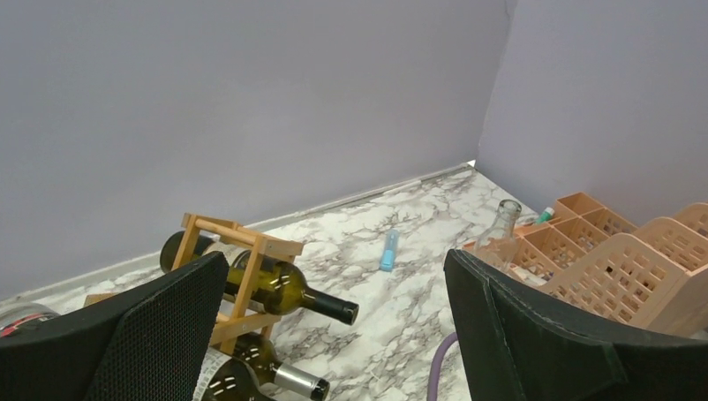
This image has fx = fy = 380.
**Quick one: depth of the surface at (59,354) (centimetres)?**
Approximately 6 centimetres.

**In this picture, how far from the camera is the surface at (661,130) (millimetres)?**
Its depth is about 706 millimetres.

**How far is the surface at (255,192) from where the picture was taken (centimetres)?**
Estimated at 83 centimetres.

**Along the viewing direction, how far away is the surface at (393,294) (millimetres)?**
I'd estimate 717 millimetres.

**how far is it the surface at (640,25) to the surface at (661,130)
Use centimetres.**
About 20 centimetres.

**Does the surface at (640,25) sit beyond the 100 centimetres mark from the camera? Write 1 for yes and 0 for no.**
0

